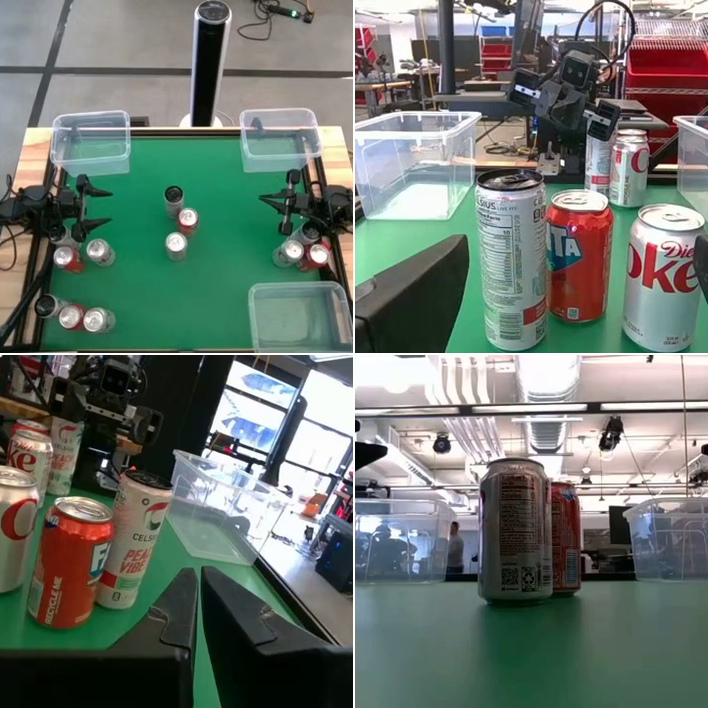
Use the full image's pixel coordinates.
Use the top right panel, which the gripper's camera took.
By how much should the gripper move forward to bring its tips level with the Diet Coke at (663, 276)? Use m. 0.141 metres
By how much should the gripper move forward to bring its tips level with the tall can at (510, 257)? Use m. 0.141 metres
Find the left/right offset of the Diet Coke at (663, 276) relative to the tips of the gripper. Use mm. 79 millimetres to the right
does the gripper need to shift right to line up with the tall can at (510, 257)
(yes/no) no
